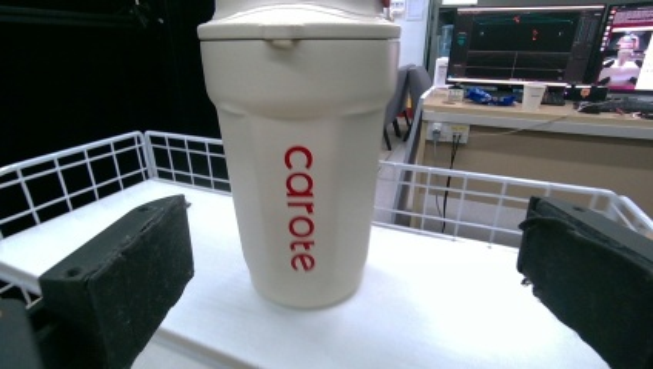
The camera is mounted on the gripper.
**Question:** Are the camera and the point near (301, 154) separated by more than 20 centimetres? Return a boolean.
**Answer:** False

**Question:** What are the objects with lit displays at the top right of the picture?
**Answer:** They are computer monitors.

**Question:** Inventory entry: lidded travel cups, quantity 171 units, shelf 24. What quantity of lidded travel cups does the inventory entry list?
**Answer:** The entry lists 171 units.

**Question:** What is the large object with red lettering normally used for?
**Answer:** It is normally used for holding and carrying a drink.

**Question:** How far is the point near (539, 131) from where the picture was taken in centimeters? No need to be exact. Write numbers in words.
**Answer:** One hundred thirty centimetres.

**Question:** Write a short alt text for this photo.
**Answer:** A cream carote cup stands on a white surface between two dark gripper jaws, with a desk and monitors in the background.

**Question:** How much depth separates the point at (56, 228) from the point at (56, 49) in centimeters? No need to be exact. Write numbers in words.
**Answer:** Seventy-three centimetres.

